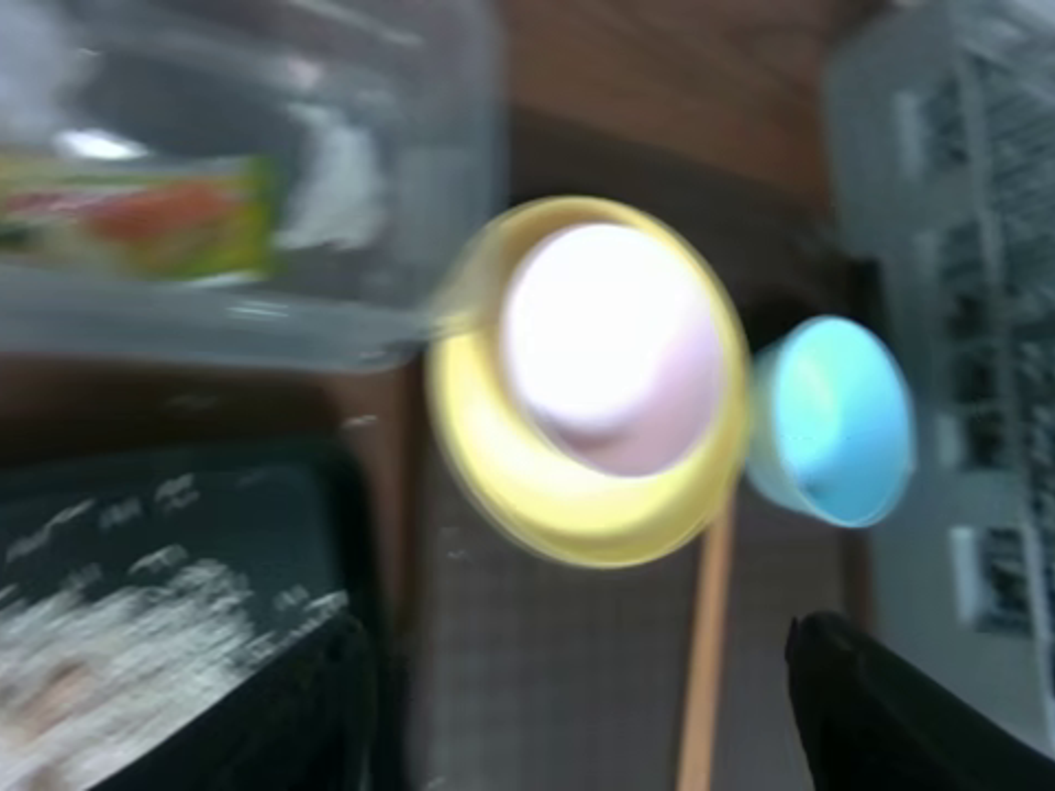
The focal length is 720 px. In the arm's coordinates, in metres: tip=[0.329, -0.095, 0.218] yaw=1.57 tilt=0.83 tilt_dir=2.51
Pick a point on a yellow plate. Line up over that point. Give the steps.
Yellow plate: pixel (601, 519)
Spot straight below the gripper: (260, 567)
Gap right in the image ≈ 0.159 m
Gap up in the image ≈ 0.022 m
Image right, in the arm's axes = (cos(yaw), sin(yaw)) = (cos(1.57), sin(1.57)) = (0.001, 1.000)
Image up, in the arm's axes = (-sin(yaw), cos(yaw)) = (-1.000, 0.001)
Move = gap right × image right + gap up × image up = 0.159 × (0.001, 1.000) + 0.022 × (-1.000, 0.001) = (-0.022, 0.159) m
Target = tip + move = (0.329, -0.095) + (-0.022, 0.159) = (0.307, 0.064) m
Distance to move = √((-0.022)² + 0.159²) = 0.161 m
Already lined up (within 0.02 m)? 0.161 ≥ 0.02, so no
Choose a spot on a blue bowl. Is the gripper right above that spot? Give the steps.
Blue bowl: pixel (829, 464)
Spot straight below the gripper: (260, 567)
Gap right in the image ≈ 0.320 m
Gap up in the image ≈ 0.058 m
Image right, in the arm's axes = (cos(yaw), sin(yaw)) = (cos(1.57), sin(1.57)) = (0.001, 1.000)
Image up, in the arm's axes = (-sin(yaw), cos(yaw)) = (-1.000, 0.001)
Move = gap right × image right + gap up × image up = 0.320 × (0.001, 1.000) + 0.058 × (-1.000, 0.001) = (-0.058, 0.320) m
Target = tip + move = (0.329, -0.095) + (-0.058, 0.320) = (0.271, 0.225) m
Distance to move = √((-0.058)² + 0.320²) = 0.325 m
Lined up (within 0.02 m)? 0.325 ≥ 0.02, so no
